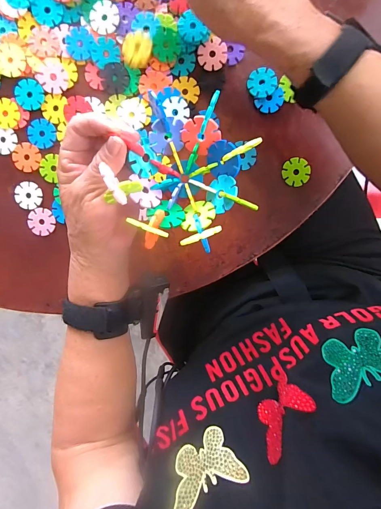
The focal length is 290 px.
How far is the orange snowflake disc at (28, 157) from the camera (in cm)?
33.0
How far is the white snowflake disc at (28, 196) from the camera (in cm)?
33.4
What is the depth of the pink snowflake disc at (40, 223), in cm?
34.1
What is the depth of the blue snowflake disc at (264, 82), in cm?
31.4
